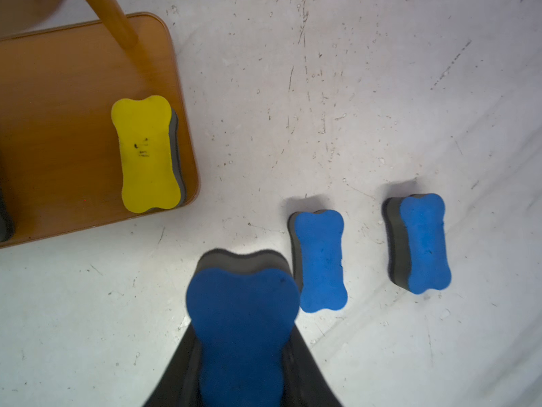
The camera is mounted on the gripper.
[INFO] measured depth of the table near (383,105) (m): 0.204
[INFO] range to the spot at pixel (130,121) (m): 0.138
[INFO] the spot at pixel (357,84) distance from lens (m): 0.199
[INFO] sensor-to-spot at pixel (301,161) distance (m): 0.192
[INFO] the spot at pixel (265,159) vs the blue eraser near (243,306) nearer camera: blue eraser near (243,306)
